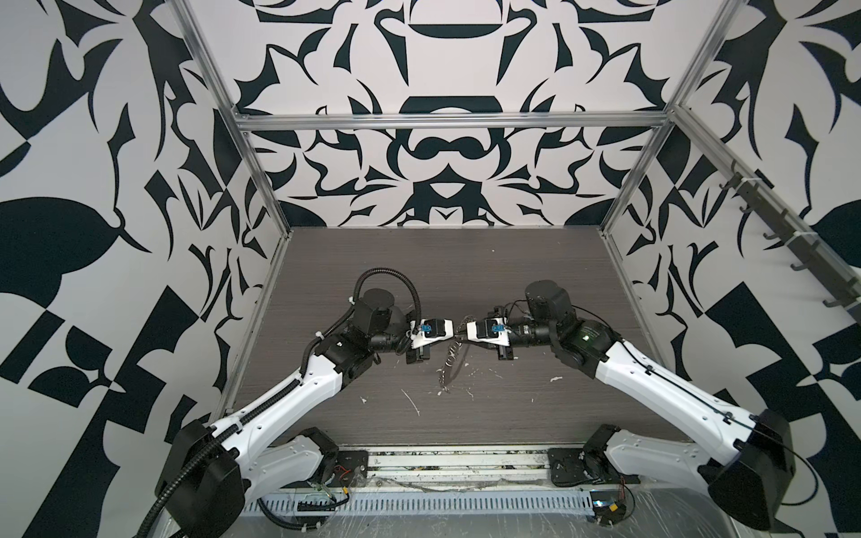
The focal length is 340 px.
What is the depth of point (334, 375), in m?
0.533
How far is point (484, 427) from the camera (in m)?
0.814
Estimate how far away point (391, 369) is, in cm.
90.2
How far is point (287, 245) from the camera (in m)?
1.225
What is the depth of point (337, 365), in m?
0.547
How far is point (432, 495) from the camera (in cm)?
72.7
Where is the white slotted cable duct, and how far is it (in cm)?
(424, 503), 71.7 cm
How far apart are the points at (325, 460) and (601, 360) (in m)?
0.531
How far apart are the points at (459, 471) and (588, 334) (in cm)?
44.8
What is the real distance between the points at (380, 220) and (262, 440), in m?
0.894
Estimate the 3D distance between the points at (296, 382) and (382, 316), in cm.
16.9
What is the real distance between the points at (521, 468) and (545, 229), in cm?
79.3
